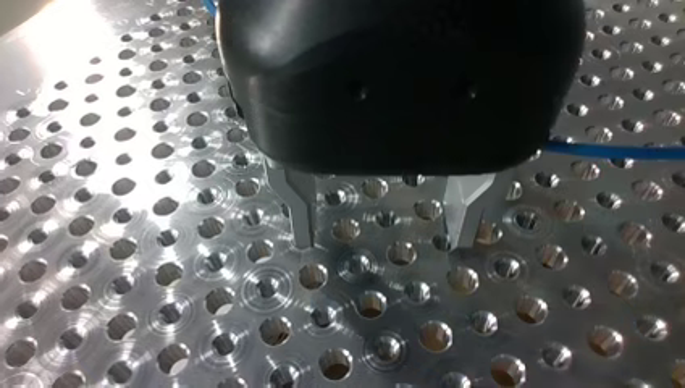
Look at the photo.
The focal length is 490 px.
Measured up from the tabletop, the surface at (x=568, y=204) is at 0.0 cm.
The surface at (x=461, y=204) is 1.8 cm above the tabletop.
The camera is 13.1 cm above the tabletop.
